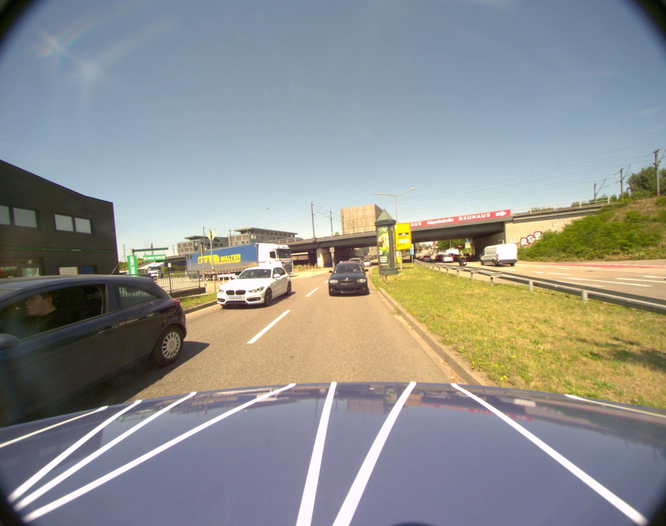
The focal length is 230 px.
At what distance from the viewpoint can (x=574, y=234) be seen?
2783cm

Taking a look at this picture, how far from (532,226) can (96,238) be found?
165 ft

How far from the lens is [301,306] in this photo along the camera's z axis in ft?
28.8

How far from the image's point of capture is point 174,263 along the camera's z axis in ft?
215

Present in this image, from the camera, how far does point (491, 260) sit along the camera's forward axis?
2798 cm

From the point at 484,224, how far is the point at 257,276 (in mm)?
41500

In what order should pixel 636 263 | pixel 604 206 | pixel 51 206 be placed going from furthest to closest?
pixel 604 206 > pixel 636 263 > pixel 51 206

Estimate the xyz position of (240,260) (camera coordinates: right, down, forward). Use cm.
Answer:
(-1099, -59, 2743)

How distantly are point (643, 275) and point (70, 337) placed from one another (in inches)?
962

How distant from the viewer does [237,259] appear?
27.7 m

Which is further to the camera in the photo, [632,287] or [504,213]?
[504,213]

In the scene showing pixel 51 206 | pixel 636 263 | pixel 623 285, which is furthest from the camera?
pixel 636 263

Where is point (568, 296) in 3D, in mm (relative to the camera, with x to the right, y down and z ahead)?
(6922, 913, 6923)

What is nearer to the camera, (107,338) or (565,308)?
(107,338)

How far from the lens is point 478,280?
605 inches

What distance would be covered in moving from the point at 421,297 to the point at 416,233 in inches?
1528

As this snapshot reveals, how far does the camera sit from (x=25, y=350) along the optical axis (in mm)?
2390

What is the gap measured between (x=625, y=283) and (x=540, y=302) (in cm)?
914

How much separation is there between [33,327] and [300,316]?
17.5ft

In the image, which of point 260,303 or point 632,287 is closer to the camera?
point 260,303

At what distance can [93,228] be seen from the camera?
1708 centimetres

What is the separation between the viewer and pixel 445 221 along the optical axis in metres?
40.3

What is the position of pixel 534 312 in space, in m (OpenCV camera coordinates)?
(5.23, 1.21, 6.12)
